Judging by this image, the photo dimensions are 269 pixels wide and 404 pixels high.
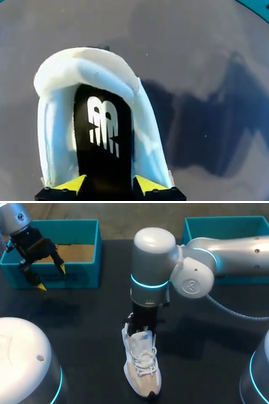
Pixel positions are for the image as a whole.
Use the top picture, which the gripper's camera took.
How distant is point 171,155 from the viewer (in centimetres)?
17.8

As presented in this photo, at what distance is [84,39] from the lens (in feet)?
0.570

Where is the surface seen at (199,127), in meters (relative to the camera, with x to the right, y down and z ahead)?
(0.089, 0.034, 0.182)

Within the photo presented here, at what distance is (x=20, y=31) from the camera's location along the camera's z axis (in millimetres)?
167

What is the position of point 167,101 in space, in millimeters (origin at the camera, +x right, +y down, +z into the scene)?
(40, 0, 179)

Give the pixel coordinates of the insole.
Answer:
(103, 154)

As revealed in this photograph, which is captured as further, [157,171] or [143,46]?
[143,46]

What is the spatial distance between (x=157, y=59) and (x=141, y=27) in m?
0.050

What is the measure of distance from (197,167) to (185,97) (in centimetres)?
10.1

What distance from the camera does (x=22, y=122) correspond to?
0.534 ft

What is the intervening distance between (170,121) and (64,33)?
0.186 metres

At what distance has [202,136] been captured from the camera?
18.2 centimetres

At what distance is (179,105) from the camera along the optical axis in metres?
0.180

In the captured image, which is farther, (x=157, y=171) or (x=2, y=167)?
(x=2, y=167)

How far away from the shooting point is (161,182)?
9.4 centimetres

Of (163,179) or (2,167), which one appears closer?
(163,179)

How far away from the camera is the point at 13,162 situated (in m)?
0.158

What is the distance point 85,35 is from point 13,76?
5.03 inches
